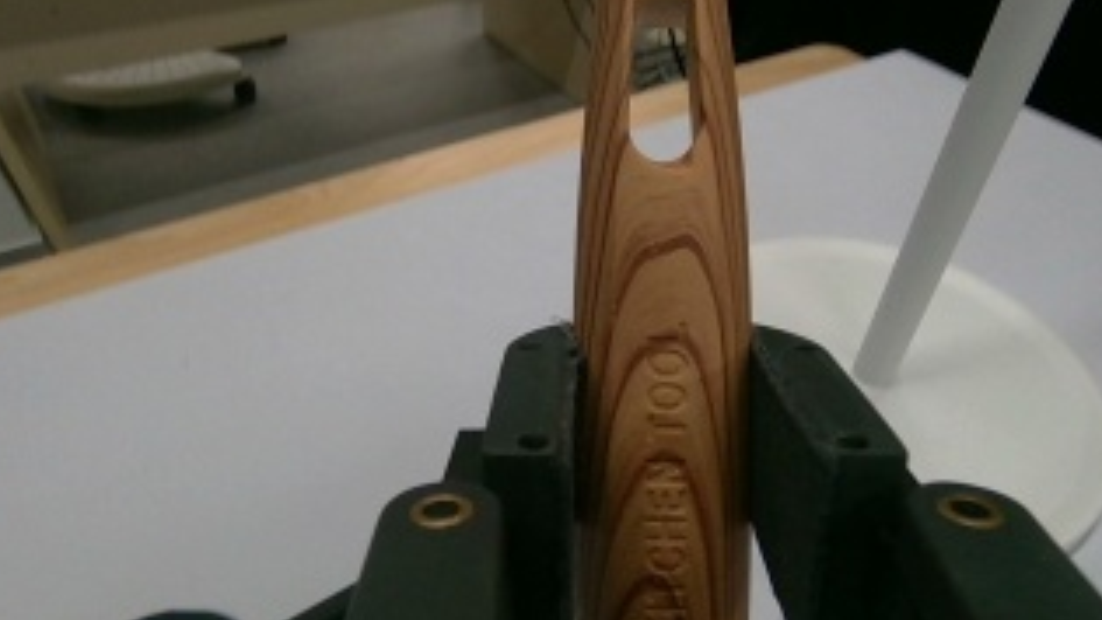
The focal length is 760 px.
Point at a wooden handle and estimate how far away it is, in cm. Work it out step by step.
Pixel: (659, 260)
Edges: (589, 359), (746, 359)
Apparent size = 746 - 589 = 157 px
True size ≈ 2.0 cm
Distance from the camera = focal length × true size / apparent size = 760 × 2.0 / 157 = 9.7 cm
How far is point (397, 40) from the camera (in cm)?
201.3
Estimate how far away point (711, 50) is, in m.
0.10
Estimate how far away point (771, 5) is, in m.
1.37
